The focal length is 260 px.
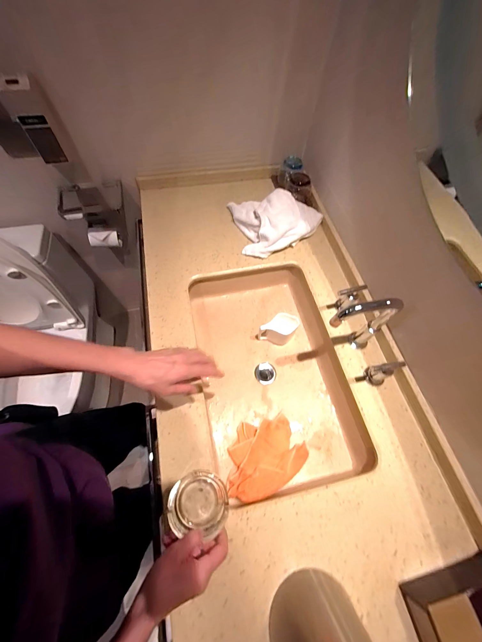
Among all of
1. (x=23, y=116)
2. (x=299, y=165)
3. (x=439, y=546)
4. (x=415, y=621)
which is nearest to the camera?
(x=415, y=621)

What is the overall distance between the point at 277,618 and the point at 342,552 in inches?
6.08

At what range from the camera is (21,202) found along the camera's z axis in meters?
0.973

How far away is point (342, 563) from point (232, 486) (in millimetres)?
250

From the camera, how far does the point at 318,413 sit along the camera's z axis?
27.54 inches

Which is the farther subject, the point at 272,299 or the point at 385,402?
the point at 272,299

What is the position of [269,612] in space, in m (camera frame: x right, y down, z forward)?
(0.049, 0.503, 0.441)

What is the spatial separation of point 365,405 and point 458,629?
34.9 centimetres

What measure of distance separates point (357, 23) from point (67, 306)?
124.6 centimetres

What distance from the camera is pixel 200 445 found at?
549 mm

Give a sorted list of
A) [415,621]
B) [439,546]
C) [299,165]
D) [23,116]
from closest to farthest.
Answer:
1. [415,621]
2. [439,546]
3. [23,116]
4. [299,165]

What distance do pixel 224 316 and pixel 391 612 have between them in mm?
727

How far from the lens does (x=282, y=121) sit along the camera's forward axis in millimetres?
1000

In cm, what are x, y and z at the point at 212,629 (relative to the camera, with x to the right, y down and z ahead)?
(-4.8, 52.3, 43.3)

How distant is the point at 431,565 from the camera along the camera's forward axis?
1.572 ft

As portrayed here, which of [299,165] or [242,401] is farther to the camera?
[299,165]

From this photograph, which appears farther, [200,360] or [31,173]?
[31,173]

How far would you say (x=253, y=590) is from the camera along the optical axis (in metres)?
0.451

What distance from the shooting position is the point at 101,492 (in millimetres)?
399

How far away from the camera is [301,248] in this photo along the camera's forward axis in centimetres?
82.1

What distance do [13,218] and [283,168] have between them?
1.055 metres

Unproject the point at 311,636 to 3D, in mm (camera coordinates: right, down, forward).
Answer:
(116, 517, 418)

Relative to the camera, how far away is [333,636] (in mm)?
407
